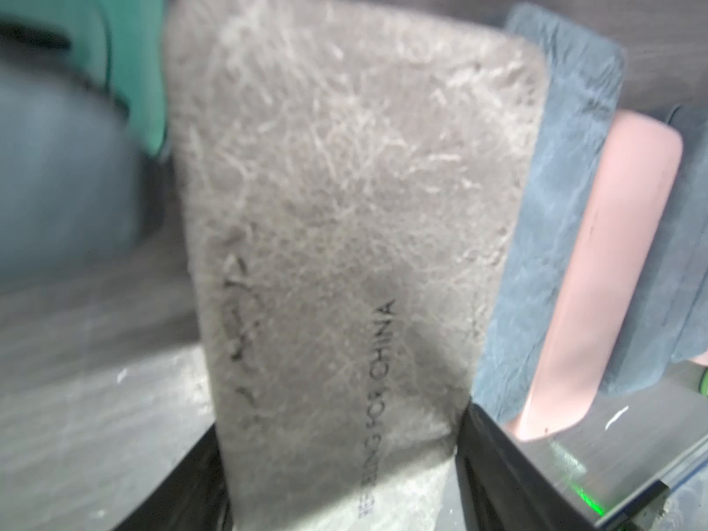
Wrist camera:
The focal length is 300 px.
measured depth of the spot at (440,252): 0.06 metres
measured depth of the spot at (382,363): 0.07 metres
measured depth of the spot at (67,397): 0.10 metres
